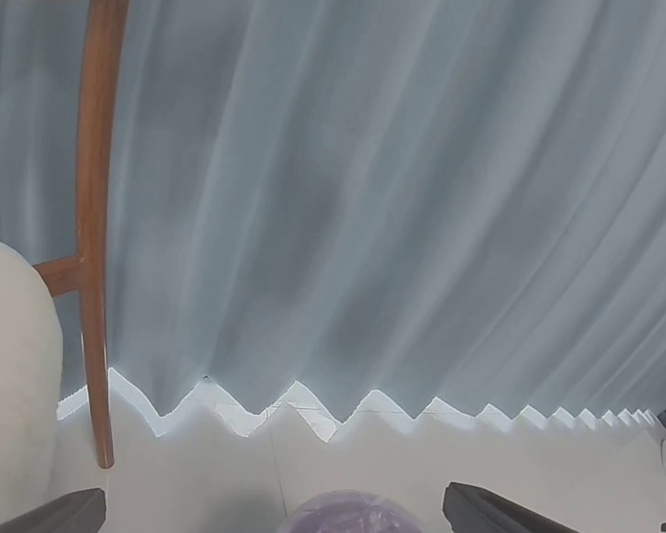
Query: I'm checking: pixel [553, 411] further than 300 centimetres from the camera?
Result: No.
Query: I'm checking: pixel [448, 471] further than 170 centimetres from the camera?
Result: No.
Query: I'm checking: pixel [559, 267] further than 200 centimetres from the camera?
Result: No.
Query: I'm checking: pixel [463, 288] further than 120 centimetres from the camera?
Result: No.
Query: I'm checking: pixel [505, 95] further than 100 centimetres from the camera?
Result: No.
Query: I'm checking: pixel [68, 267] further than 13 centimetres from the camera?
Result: Yes.
